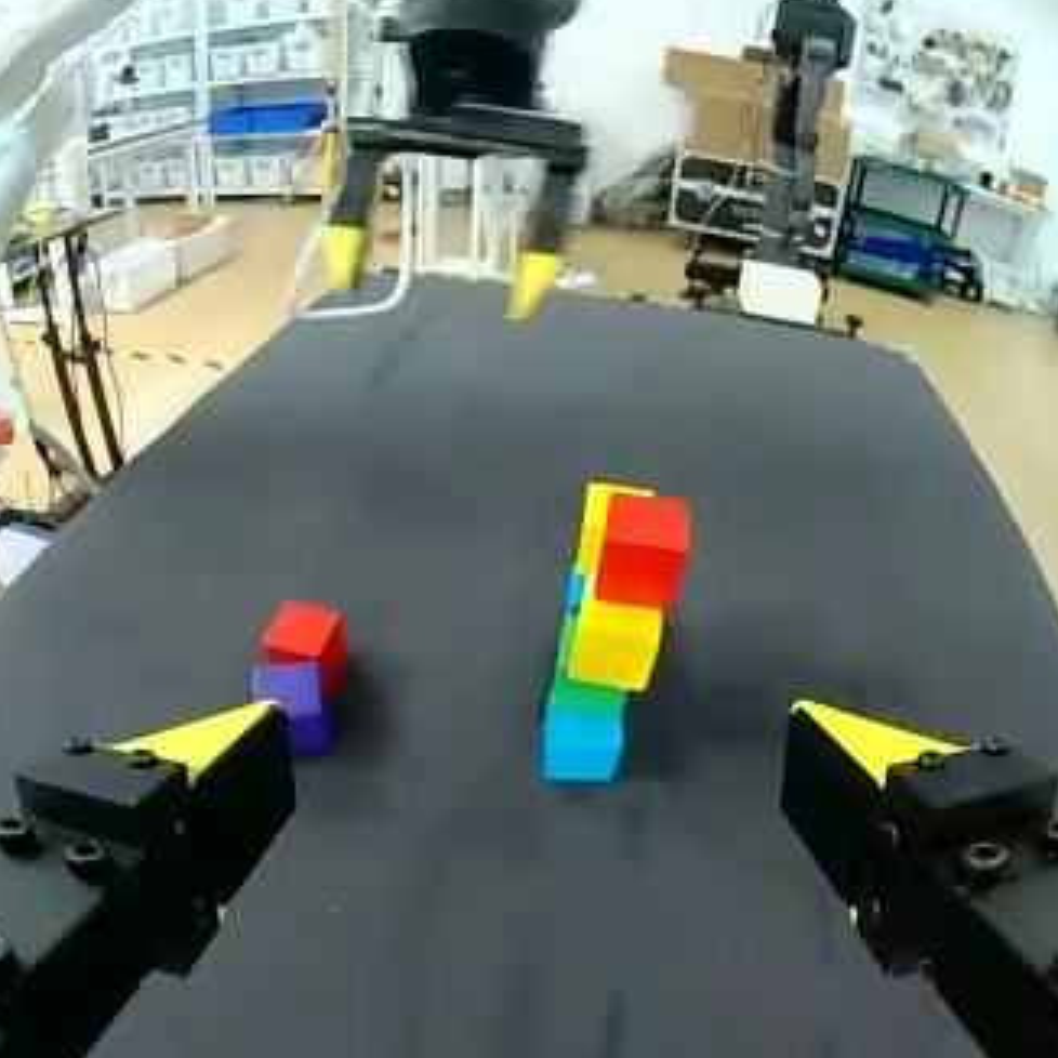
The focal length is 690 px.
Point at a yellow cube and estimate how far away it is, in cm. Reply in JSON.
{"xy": [618, 640], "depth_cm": 24.3}
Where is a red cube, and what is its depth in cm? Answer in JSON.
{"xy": [647, 543], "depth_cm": 23.6}
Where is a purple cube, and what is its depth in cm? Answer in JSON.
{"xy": [277, 683], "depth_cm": 27.1}
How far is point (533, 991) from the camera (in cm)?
19.8
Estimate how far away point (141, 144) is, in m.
2.482
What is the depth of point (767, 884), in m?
0.240
